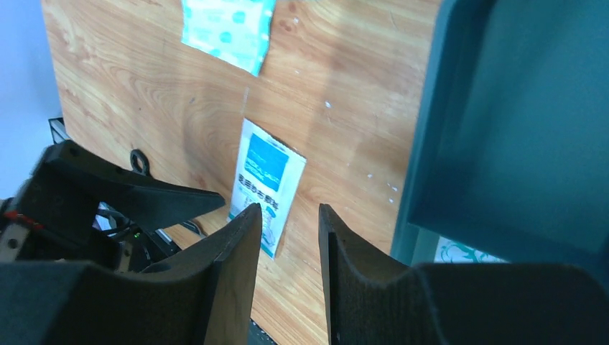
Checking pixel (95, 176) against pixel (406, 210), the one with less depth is pixel (406, 210).
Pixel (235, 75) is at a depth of 219 millimetres.
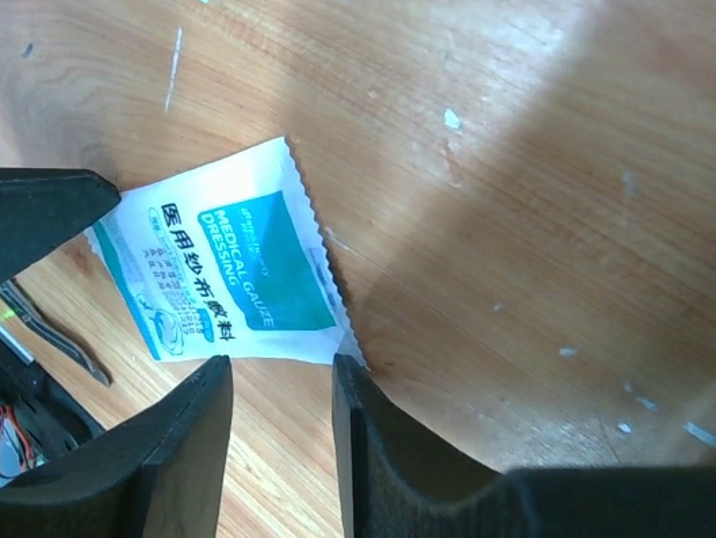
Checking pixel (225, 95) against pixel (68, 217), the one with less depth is pixel (225, 95).
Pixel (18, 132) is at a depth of 191 millimetres.
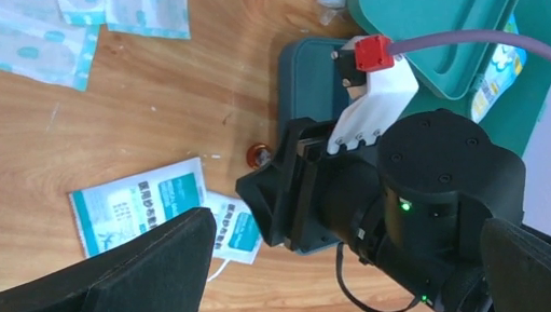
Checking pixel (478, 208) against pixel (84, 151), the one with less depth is pixel (478, 208).
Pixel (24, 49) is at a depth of 328 millimetres.
